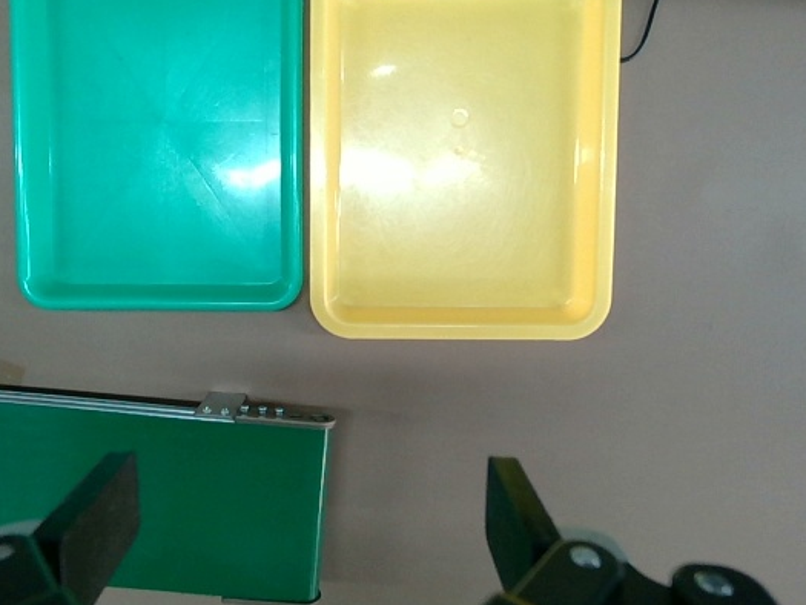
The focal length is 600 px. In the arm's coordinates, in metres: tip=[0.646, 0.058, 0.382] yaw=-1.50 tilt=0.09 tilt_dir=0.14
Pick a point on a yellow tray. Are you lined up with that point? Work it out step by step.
Yellow tray: pixel (464, 97)
Going straight down, the gripper lands at: (344, 311)
Offset right in the image ~ 0.112 m
Offset up in the image ~ 0.191 m
Image right, in the arm's axes = (cos(yaw), sin(yaw)) = (cos(-1.50), sin(-1.50)) = (0.071, -0.997)
Image up, in the arm's axes = (-sin(yaw), cos(yaw)) = (0.997, 0.071)
Move = offset right * image right + offset up * image up = 0.112 * (0.071, -0.997) + 0.191 * (0.997, 0.071) = (0.198, -0.098) m
Target = tip + move = (0.646, 0.058) + (0.198, -0.098) = (0.844, -0.040) m
Distance to move = sqrt(0.198**2 + (-0.098)**2) = 0.221 m
Lined up (within 0.02 m)? 0.221 >= 0.02, so no
